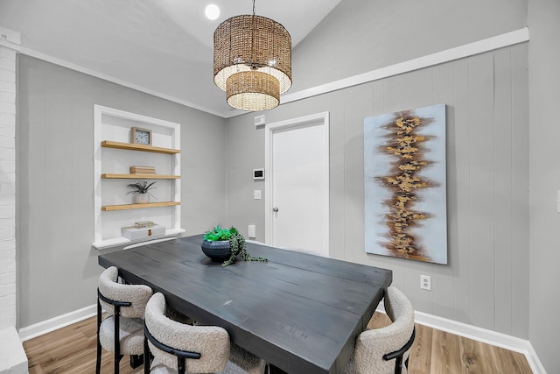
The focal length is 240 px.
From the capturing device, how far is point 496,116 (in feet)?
6.30

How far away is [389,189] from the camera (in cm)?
233

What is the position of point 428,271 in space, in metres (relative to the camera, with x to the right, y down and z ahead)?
(1.33, 0.75, 2.20)

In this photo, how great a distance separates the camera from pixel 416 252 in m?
2.22

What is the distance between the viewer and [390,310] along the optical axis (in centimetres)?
112

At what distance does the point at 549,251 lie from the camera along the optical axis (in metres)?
1.50

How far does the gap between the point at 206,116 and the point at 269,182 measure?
137 cm

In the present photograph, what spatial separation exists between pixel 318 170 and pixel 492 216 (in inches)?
62.8

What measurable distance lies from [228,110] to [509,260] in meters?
3.58

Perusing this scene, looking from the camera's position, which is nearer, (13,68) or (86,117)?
(13,68)

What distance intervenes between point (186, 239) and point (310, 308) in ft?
5.25

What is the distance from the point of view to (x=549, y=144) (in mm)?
1517

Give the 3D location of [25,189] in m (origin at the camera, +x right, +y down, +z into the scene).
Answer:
(-2.13, 0.02, 2.05)

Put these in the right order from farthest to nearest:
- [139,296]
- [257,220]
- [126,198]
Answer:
[257,220] > [126,198] > [139,296]

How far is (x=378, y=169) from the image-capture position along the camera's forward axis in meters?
2.39

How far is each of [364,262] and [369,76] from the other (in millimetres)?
1881

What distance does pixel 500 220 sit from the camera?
6.26 feet

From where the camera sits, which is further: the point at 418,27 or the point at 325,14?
the point at 325,14

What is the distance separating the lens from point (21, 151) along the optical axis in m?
2.03

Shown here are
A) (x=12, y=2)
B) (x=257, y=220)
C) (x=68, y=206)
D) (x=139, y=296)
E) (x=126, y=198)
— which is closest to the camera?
(x=139, y=296)

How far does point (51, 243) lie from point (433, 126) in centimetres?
353

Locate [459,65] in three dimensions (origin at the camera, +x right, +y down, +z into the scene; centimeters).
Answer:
(151, -102, 206)

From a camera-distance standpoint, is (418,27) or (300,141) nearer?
(418,27)
